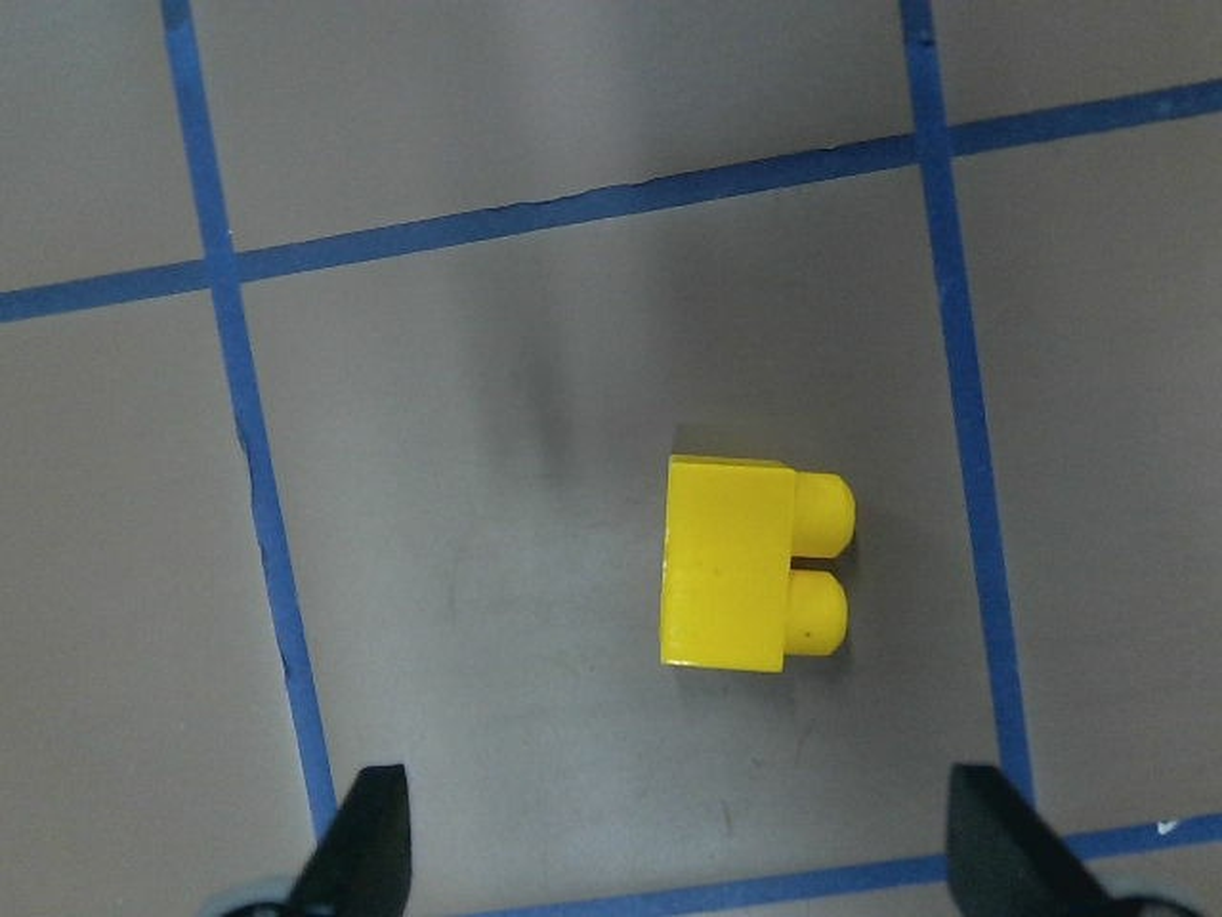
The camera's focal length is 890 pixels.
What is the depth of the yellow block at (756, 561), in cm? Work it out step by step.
Physical span: about 6.3 cm
Edge pixels: (749, 670), (764, 462)
Apparent span = sqrt((764 - 749)^2 + (670 - 462)^2) = 209 px
Depth = focal length * physical span / apparent span = 890 * 6.3 / 209 = 26.8 cm
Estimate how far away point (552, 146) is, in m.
0.289
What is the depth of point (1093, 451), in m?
0.289
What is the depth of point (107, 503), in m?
0.308
